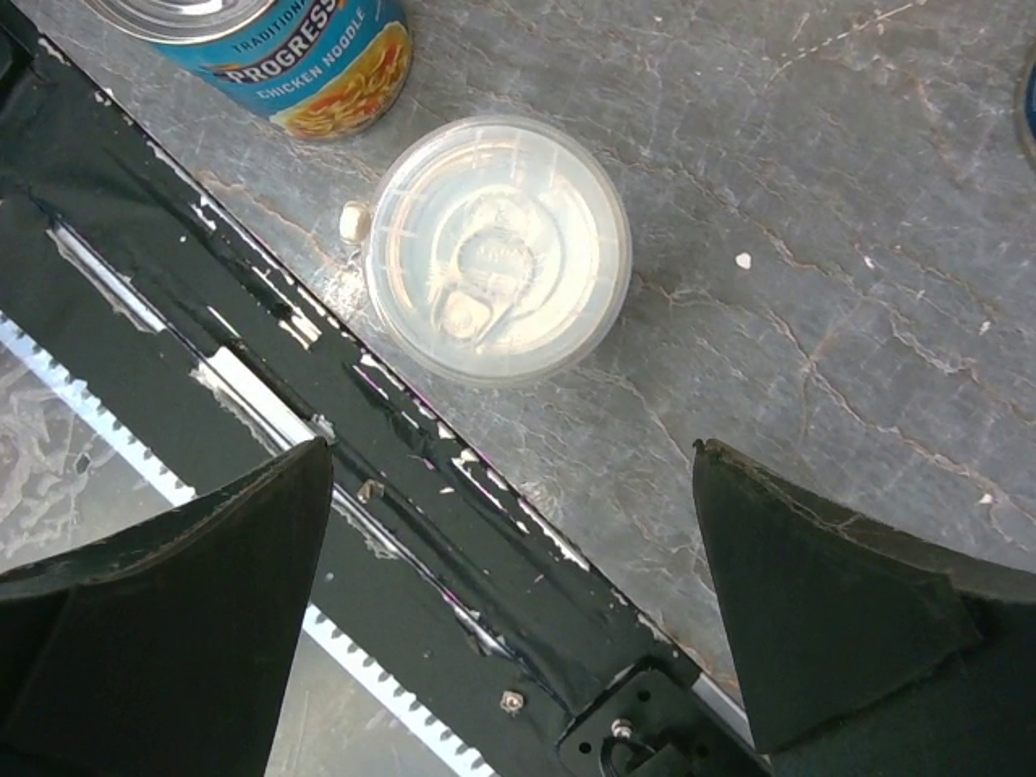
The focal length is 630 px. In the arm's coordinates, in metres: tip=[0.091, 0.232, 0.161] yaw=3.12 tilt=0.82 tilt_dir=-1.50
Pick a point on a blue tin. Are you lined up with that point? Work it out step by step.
Blue tin: at (284, 57)
Going straight down, the gripper lands at: (541, 402)
Error right in the picture ≈ -0.082 m
Error up in the picture ≈ 0.122 m
Picture right, in the arm's axes = (cos(yaw), sin(yaw)) = (cos(3.12), sin(3.12)) = (-1.000, 0.022)
Picture up, in the arm's axes = (-sin(yaw), cos(yaw)) = (-0.022, -1.000)
Move = error right × picture right + error up × picture up = -0.082 × (-1.000, 0.022) + 0.122 × (-0.022, -1.000) = (0.079, -0.124) m
Target = tip + move = (0.091, 0.232) + (0.079, -0.124) = (0.170, 0.108) m
Length of the move = √(0.079² + (-0.124)²) = 0.147 m
Lined up (within 0.02 m)? 0.147 ≥ 0.02, so no
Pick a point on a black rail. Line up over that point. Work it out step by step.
Black rail: at (324, 421)
Going straight down, the gripper lands at: (541, 402)
Error right in the picture ≈ -0.106 m
Error up in the picture ≈ -0.010 m
Picture right, in the arm's axes = (cos(yaw), sin(yaw)) = (cos(3.12), sin(3.12)) = (-1.000, 0.022)
Picture up, in the arm's axes = (-sin(yaw), cos(yaw)) = (-0.022, -1.000)
Move = error right × picture right + error up × picture up = -0.106 × (-1.000, 0.022) + (-0.010) × (-0.022, -1.000) = (0.106, 0.008) m
Target = tip + move = (0.091, 0.232) + (0.106, 0.008) = (0.197, 0.240) m
Length of the move = √(0.106² + 0.008²) = 0.106 m
Lined up before the move (within 0.02 m)? 0.106 ≥ 0.02, so no
